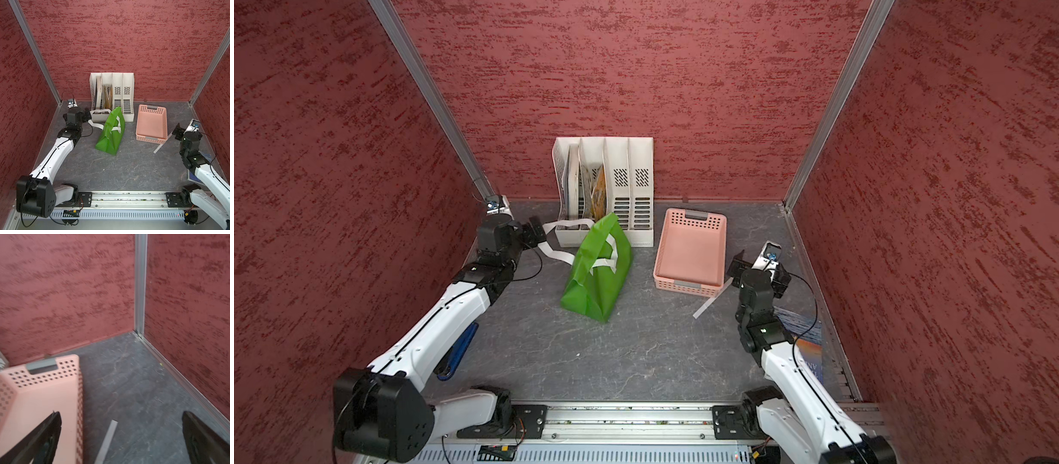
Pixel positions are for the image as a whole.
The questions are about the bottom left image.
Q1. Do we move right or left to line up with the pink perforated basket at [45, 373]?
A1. Going by the photo, left.

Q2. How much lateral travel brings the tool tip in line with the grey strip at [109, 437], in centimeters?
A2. Approximately 2.8 centimeters left.

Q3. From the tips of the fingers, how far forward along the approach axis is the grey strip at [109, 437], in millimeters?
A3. 109 millimeters more.

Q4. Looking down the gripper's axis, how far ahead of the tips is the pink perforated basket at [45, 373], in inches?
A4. Looks like 9.3 inches.

